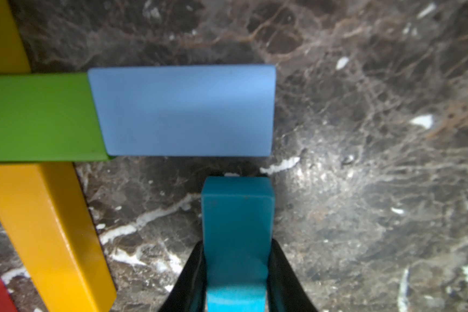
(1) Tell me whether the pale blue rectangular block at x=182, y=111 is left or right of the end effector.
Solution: Left
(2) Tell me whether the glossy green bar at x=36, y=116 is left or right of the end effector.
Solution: Left
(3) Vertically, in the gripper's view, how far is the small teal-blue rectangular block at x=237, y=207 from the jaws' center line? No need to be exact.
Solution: 35 millimetres up
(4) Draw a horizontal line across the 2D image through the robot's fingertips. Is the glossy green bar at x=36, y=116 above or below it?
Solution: Above
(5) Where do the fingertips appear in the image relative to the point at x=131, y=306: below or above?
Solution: Above
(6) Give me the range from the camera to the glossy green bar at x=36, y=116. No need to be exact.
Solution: Approximately 63 millimetres
